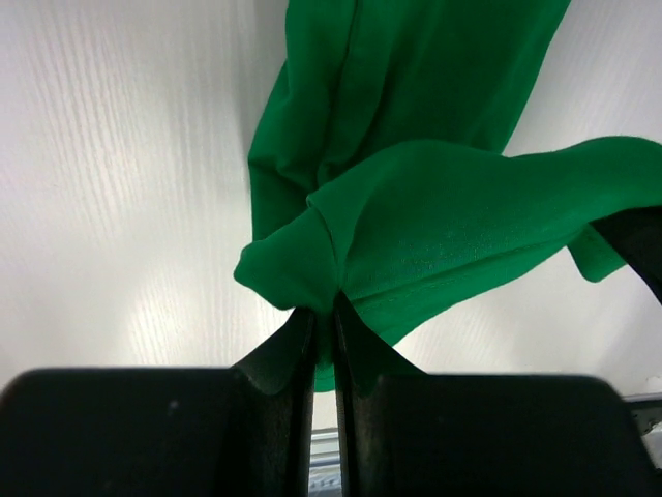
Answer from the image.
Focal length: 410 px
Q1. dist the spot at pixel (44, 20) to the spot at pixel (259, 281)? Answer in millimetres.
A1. 157 mm

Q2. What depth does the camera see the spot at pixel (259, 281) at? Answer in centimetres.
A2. 12.7 cm

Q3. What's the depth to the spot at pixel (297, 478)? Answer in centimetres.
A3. 7.4 cm

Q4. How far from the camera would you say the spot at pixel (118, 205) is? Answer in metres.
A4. 0.232 m

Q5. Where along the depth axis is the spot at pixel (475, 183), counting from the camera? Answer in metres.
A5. 0.144 m

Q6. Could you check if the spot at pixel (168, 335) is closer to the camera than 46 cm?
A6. Yes

